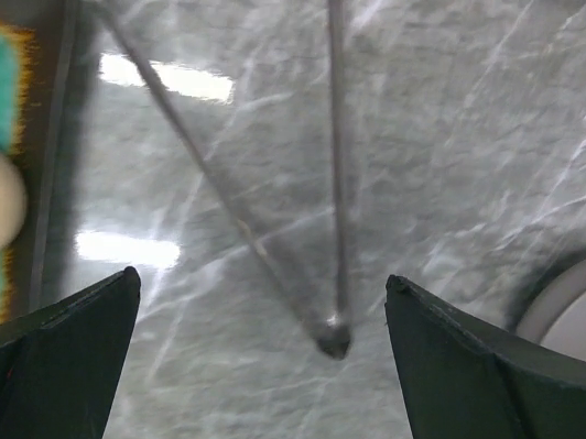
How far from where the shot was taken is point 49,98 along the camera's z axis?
0.663 feet

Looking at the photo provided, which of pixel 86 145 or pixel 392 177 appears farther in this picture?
pixel 392 177

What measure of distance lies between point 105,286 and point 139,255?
12.6 cm

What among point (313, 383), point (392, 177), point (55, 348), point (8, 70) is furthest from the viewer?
point (313, 383)

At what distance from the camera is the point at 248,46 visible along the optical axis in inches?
8.95

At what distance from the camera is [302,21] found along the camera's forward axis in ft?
0.75

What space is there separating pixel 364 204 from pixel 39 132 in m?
0.17

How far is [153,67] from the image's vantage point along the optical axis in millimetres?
224

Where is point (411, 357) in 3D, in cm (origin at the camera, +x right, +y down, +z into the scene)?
(3.3, 3.8, 12.0)

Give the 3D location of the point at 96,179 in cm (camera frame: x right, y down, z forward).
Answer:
(-10.7, -2.2, 23.2)

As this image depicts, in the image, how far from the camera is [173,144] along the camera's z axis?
9.17 inches

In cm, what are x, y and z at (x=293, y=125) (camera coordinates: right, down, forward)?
(0.0, -5.1, 23.9)

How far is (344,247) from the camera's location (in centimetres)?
25.7

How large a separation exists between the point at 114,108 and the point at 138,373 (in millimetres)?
157

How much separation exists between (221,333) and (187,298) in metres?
0.03

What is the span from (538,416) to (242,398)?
0.773 feet

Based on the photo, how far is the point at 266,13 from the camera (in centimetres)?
22.5

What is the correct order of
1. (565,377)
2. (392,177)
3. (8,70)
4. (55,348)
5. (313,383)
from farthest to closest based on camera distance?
1. (313,383)
2. (392,177)
3. (8,70)
4. (55,348)
5. (565,377)

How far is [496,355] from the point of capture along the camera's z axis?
8.0 centimetres

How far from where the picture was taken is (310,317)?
26.4 cm

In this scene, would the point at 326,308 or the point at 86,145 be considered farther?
the point at 326,308

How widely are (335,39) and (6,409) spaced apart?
8.55 inches

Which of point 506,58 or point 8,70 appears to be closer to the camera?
point 8,70
